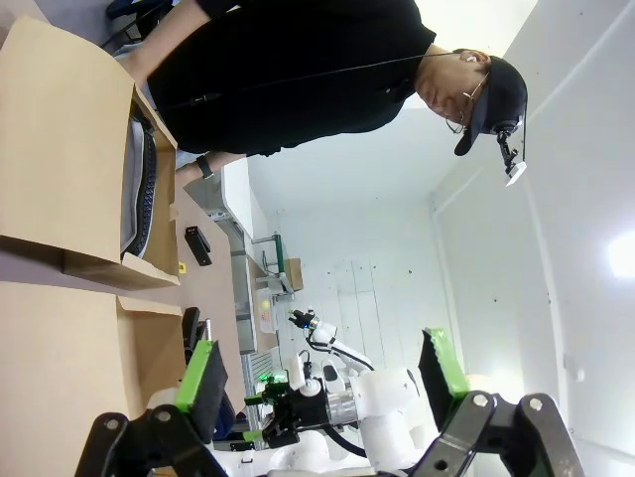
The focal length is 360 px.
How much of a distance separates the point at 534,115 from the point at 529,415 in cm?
264.5

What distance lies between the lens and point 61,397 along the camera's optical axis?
0.221m

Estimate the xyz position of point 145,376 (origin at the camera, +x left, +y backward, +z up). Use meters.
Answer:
(0.262, -0.482, -0.201)

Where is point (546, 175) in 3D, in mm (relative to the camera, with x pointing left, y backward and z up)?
(-1548, -2069, 462)

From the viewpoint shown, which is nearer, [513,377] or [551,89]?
[551,89]

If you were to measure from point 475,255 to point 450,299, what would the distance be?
687 mm

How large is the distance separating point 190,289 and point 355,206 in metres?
3.284

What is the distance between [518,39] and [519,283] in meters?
1.845

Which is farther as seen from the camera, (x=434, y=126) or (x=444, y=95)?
(x=434, y=126)

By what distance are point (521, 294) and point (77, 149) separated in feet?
9.233

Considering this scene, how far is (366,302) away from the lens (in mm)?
3648

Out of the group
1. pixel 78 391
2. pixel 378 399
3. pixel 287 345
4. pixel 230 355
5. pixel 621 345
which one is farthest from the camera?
pixel 287 345

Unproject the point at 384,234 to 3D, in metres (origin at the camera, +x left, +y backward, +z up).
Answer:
(-0.725, -3.846, 0.105)

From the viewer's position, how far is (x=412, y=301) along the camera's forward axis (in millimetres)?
3627

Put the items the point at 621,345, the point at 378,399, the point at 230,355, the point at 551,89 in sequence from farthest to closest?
the point at 551,89 → the point at 621,345 → the point at 230,355 → the point at 378,399

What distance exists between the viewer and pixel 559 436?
2.72 inches

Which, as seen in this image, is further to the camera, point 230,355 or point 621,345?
point 621,345

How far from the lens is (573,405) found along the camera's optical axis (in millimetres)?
1742

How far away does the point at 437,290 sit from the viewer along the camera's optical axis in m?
3.643

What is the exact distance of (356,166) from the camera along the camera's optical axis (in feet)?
10.932

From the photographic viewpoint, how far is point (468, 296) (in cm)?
323.0

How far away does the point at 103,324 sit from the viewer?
292 mm

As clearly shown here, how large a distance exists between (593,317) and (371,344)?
7.357ft
